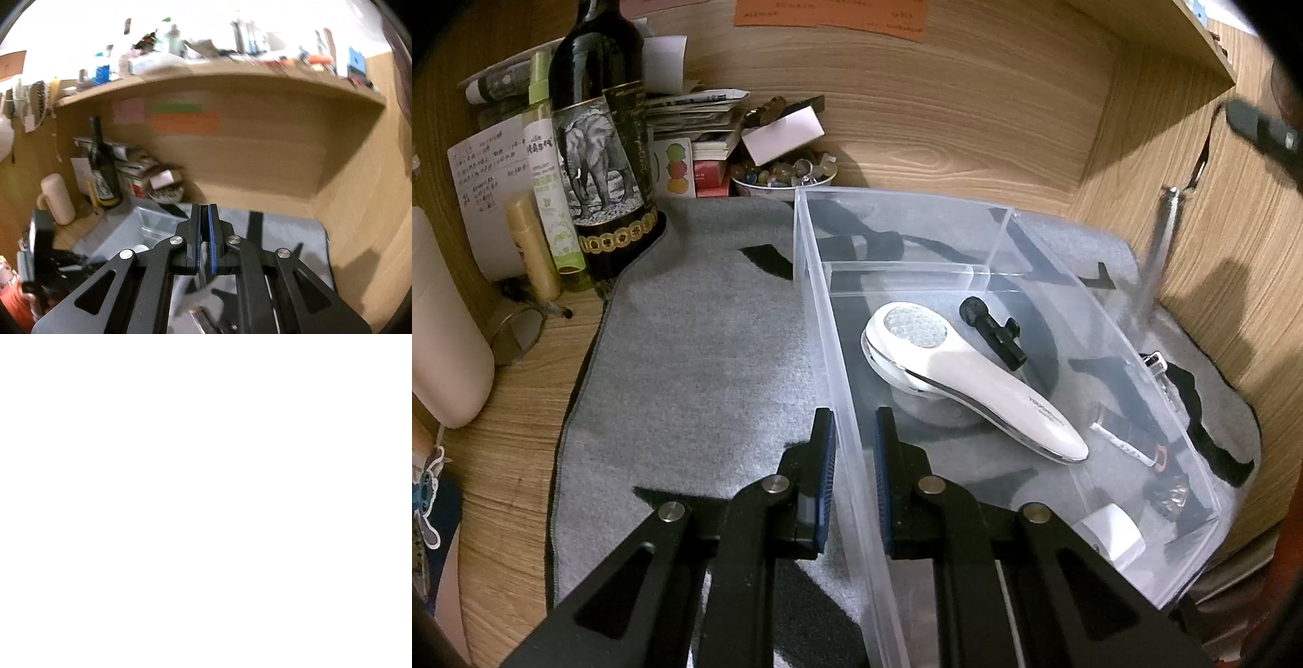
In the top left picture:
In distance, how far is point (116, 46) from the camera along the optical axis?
11.95 inches

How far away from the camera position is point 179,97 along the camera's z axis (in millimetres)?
414

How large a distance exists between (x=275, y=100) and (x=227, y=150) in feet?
0.634

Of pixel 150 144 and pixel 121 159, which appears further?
pixel 150 144

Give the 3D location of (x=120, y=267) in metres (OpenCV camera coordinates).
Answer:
(-0.035, 0.042, 0.053)

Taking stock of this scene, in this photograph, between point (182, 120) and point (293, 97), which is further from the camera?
point (182, 120)

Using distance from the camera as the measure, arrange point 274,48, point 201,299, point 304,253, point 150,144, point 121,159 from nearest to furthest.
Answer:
point 201,299 → point 304,253 → point 274,48 → point 121,159 → point 150,144

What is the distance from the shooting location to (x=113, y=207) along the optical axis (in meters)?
0.394

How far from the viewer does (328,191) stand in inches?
12.62

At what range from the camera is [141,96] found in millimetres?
443

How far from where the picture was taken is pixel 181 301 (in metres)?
0.204

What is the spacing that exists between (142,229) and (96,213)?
206 mm

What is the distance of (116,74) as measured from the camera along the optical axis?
0.241 meters

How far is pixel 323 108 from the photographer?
304mm

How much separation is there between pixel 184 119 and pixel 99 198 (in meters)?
0.336

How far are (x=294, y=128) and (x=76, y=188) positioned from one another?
28.28 inches

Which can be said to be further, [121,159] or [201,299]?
[121,159]

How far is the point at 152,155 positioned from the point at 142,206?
173mm

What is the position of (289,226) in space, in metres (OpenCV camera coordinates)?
(0.227, 0.145, 0.348)

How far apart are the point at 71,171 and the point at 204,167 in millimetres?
458

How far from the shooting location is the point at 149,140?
49.6 centimetres

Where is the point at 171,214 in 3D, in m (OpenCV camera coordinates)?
(-0.080, 0.118, 0.410)

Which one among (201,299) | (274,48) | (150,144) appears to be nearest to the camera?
(201,299)

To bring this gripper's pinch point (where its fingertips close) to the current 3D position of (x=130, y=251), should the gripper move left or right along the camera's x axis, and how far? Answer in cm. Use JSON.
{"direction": "left", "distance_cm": 3.5}

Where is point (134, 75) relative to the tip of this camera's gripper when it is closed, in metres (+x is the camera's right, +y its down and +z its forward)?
(-0.108, -0.188, 0.074)

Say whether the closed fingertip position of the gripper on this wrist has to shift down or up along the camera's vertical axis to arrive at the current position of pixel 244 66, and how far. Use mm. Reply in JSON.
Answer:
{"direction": "up", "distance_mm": 166}

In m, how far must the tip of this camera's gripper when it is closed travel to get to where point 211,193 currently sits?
0.377
